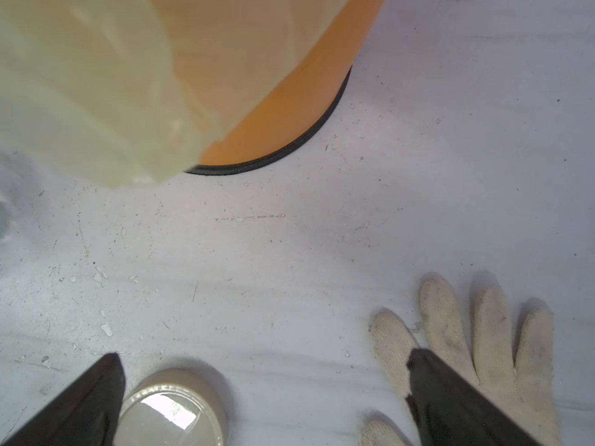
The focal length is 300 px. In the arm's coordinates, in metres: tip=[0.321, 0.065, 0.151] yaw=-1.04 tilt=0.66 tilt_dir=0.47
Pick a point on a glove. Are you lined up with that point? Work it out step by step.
Glove: pixel (492, 343)
Going straight down, the gripper lands at: (257, 305)
Error right in the image ≈ 0.171 m
Error up in the image ≈ -0.023 m
Image right, in the arm's axes = (cos(yaw), sin(yaw)) = (cos(-1.04), sin(-1.04)) = (0.506, -0.862)
Image up, in the arm's axes = (-sin(yaw), cos(yaw)) = (0.862, 0.506)
Move = error right × image right + error up × image up = 0.171 × (0.506, -0.862) + (-0.023) × (0.862, 0.506) = (0.067, -0.159) m
Target = tip + move = (0.321, 0.065) + (0.067, -0.159) = (0.388, -0.094) m
Distance to move = √(0.067² + (-0.159)²) = 0.173 m
Lined up (within 0.02 m)? 0.173 ≥ 0.02, so no
